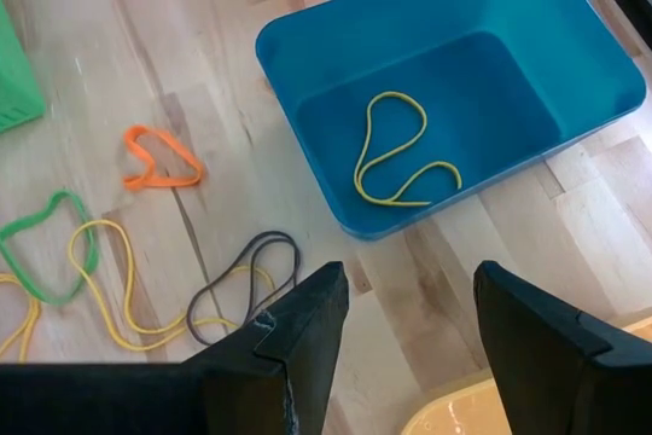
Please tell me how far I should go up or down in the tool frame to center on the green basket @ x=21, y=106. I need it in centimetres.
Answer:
3.4 cm up
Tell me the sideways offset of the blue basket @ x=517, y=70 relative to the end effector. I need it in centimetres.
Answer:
8.9 cm to the right
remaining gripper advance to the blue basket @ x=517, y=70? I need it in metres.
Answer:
0.206 m
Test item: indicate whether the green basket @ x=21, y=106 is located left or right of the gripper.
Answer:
Left
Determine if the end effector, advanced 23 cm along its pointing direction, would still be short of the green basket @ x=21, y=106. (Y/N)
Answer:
N
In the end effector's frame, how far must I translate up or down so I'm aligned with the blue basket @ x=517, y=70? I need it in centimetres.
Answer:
5.3 cm up
